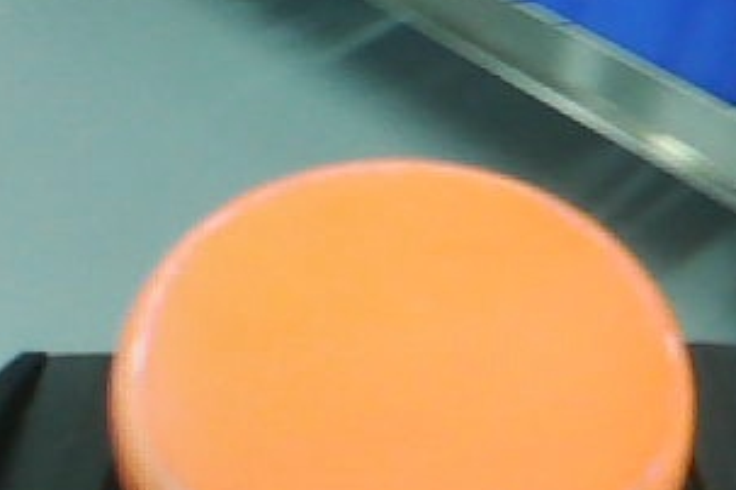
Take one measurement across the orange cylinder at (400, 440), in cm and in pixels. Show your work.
Physical span ≈ 4.9 cm
Edges: (110, 440), (695, 440)
Apparent span = 695 − 110 = 585 px
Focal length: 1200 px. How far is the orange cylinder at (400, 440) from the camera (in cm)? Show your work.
Distance = focal length × physical span ÷ apparent span = 1200 × 4.9 ÷ 585 = 10.1 cm
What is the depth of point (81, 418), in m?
0.110
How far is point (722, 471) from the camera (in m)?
0.102
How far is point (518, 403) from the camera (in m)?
0.102
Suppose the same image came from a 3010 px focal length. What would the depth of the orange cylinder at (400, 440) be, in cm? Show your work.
Distance = focal length × physical span ÷ apparent span = 3010 × 4.9 ÷ 585 = 25.2 cm
